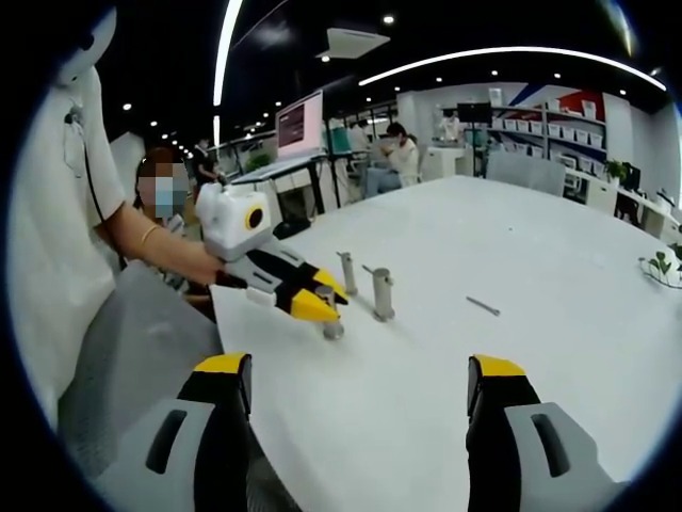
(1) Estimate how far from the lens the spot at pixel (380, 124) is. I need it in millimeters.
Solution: 4951 mm
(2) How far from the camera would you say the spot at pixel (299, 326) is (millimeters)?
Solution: 276 mm
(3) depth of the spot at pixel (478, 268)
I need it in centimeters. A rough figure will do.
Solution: 33 cm
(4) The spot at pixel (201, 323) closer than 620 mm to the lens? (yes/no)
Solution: Yes
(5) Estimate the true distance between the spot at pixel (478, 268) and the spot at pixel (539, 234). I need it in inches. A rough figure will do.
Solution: 10 in
